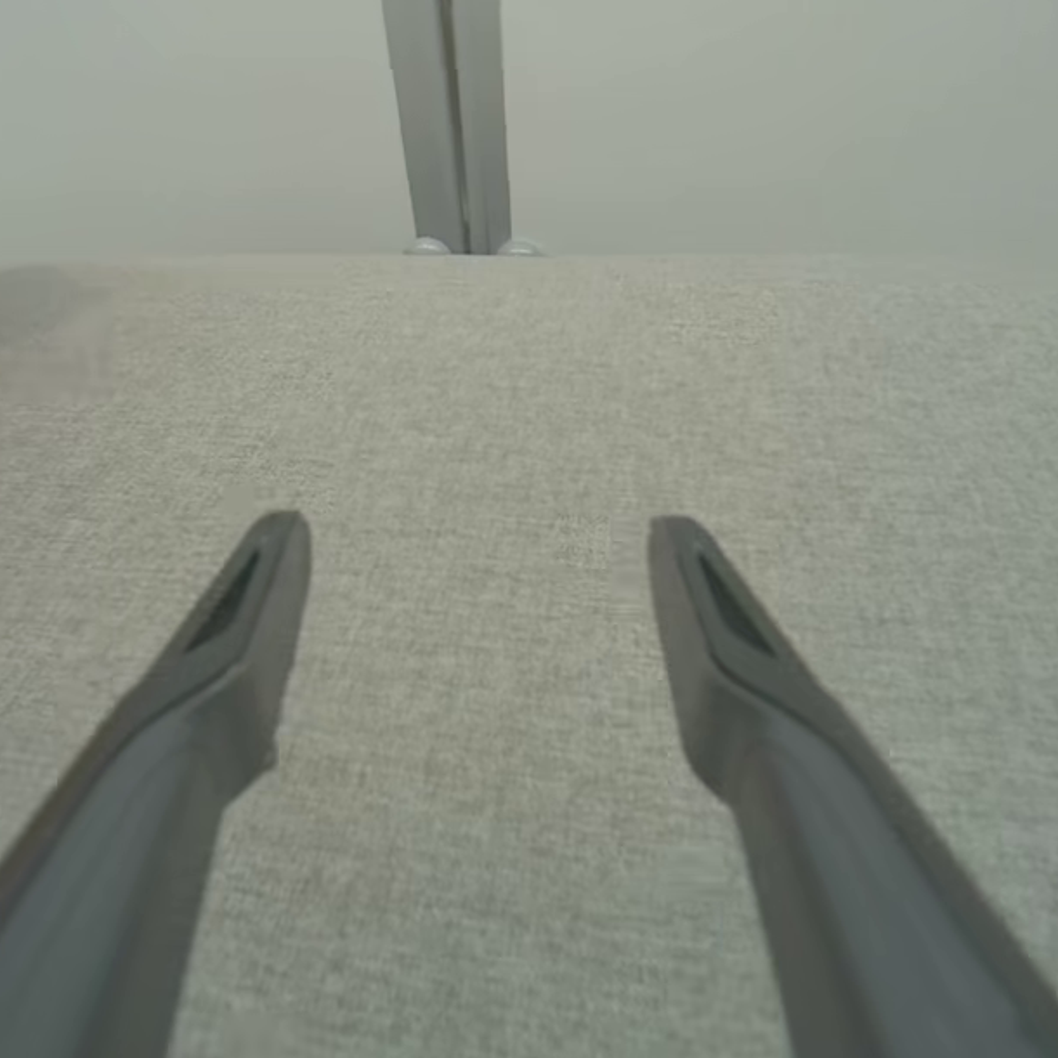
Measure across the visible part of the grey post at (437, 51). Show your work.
Actual size ≈ 7.7 cm
Endpoints: (389, 56), (502, 45)
Size in pixels = √((502 - 389)² + (56 - 45)²) = 114 px
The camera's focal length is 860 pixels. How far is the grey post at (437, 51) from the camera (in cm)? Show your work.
Depth = focal length · actual size / size in pixels = 860 · 7.7 / 114 = 58.1 cm
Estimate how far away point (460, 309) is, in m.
0.310
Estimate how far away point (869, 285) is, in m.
0.304
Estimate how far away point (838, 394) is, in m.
0.242
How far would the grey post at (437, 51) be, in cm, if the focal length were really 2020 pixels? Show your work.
Depth = focal length · actual size / size in pixels = 2020 · 7.7 / 114 = 136.4 cm
